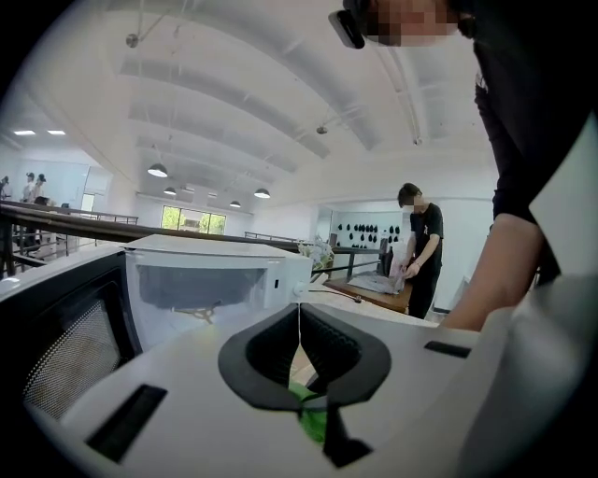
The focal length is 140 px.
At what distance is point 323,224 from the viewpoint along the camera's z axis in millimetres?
4976

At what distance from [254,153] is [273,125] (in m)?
1.308

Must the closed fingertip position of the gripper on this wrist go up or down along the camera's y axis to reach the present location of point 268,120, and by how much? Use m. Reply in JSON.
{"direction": "up", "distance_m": 2.566}

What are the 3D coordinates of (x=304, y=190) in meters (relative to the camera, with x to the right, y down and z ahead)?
(0.208, -1.478, 4.374)

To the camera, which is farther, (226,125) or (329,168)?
(329,168)

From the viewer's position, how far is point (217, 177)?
184.81 inches

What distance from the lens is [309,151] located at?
3543 millimetres

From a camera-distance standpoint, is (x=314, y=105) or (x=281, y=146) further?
(x=281, y=146)

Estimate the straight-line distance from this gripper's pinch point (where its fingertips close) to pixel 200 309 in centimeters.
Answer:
43.8

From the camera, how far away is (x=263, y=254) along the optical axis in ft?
1.131

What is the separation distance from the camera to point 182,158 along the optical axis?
334.2 centimetres

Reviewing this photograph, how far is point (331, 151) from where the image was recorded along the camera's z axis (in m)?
3.444

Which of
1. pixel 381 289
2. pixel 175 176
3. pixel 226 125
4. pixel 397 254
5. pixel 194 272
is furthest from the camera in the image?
pixel 175 176

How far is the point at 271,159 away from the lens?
397.7cm

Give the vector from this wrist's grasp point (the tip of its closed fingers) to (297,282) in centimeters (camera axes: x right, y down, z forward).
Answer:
(-0.8, 6.6, 25.0)

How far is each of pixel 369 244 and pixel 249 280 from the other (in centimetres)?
476.4

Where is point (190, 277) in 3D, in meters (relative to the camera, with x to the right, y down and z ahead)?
(-0.369, 0.140, 0.408)

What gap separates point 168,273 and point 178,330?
0.700ft

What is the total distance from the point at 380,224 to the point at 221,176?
5.803 metres

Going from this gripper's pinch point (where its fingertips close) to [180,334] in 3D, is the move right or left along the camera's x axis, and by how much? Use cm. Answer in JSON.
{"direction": "left", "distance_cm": 28.8}

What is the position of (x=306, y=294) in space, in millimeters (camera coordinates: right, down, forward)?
(27, 166, 390)

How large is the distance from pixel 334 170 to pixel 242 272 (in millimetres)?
3989

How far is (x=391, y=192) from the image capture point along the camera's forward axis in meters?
2.710

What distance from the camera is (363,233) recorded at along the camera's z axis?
4.606m

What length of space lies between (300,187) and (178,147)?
3.914 metres

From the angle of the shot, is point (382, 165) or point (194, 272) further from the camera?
point (382, 165)

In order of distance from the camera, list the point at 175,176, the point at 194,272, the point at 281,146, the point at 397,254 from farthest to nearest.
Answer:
the point at 175,176 > the point at 281,146 > the point at 397,254 > the point at 194,272
